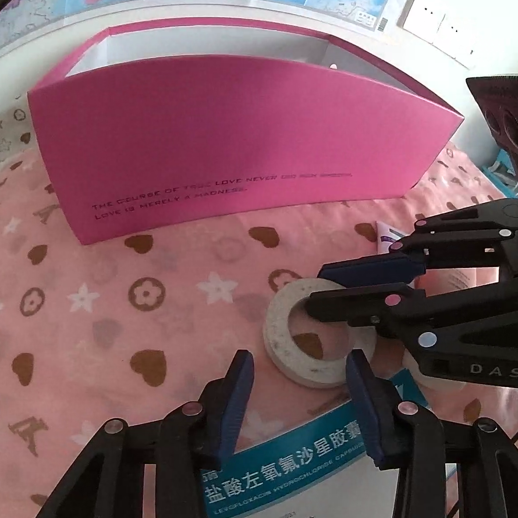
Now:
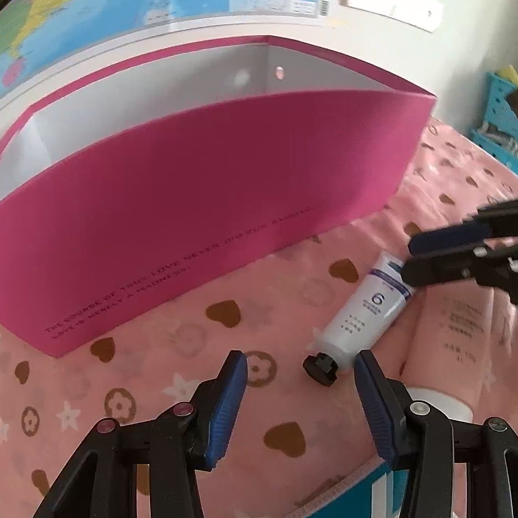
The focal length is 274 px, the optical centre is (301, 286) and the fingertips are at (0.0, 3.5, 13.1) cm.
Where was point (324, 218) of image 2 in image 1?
[353, 188]
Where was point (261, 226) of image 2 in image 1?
[305, 175]
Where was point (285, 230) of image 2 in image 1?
[326, 186]
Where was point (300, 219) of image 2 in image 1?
[336, 181]
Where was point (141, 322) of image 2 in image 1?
[184, 228]
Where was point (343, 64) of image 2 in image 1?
[390, 74]
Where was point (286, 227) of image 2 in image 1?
[328, 183]
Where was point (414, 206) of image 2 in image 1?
[425, 203]
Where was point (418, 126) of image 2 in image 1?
[443, 138]
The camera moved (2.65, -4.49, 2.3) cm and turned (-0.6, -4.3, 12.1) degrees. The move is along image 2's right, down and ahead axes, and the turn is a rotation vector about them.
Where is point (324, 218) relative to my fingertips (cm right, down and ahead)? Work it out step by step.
Same point in image 1: (353, 188)
Lens distortion: too large to triangulate
Depth by eye ≈ 18.0 cm
Right of the camera ≈ 1.6 cm
Down from the camera ≈ -4.6 cm
Offset = (right, down, depth) - fingertips = (1.6, -4.6, 18.0) - (0.0, 3.5, 13.1) = (1.6, -8.1, 4.9) cm
Between the fingers? no
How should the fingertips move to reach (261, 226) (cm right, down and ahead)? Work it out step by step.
Same point in image 1: (305, 175)
Lens distortion: too large to triangulate
Depth by eye ≈ 15.1 cm
Right of the camera = (x - centre x) * depth / focal length = (261 - 301) * 15.1 / 274 = -2.2 cm
Down from the camera = (y - centre y) * depth / focal length = (226 - 286) * 15.1 / 274 = -3.3 cm
Offset = (right, down, depth) - fingertips = (-2.2, -3.3, 15.1) - (0.0, 3.5, 13.1) = (-2.2, -6.8, 2.0) cm
Between the fingers? no
